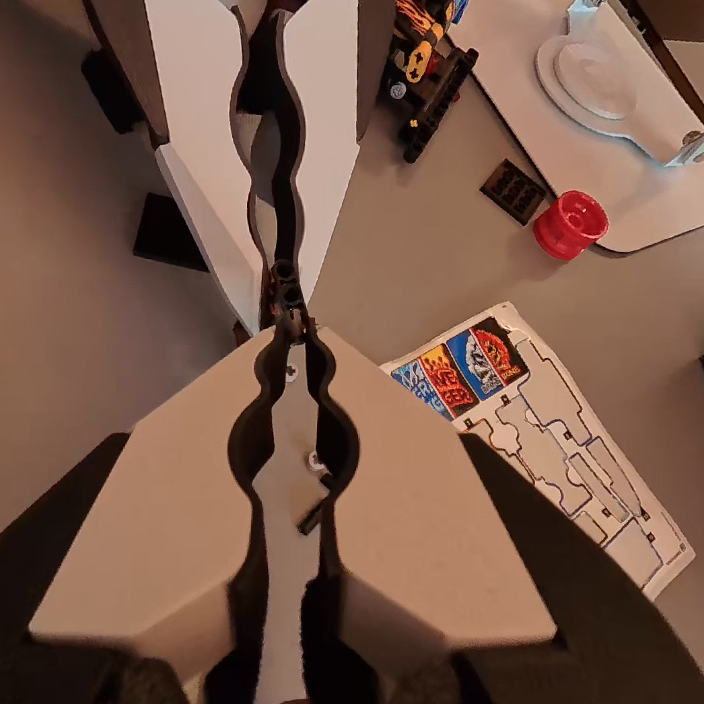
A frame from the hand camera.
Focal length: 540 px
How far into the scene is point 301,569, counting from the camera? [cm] 19.2
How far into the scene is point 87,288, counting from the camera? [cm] 20.7
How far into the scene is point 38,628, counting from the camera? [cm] 5.8
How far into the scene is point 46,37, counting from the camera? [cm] 25.1
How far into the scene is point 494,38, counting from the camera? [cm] 37.6
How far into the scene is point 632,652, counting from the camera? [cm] 6.4
